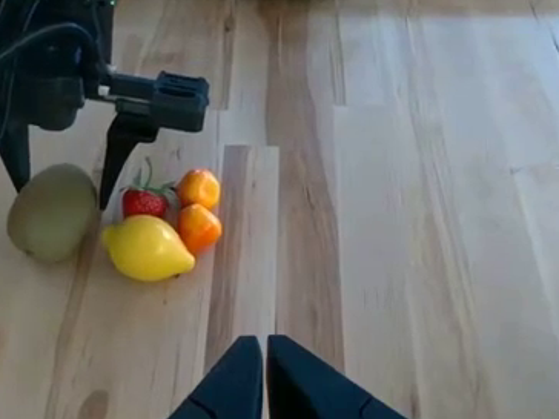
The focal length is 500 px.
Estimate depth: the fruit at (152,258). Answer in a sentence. From where the picture was taken, the fruit at (152,258) is about 32.1 centimeters away.
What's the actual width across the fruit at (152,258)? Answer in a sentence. To grasp the fruit at (152,258), the gripper must open about 4.4 centimeters.
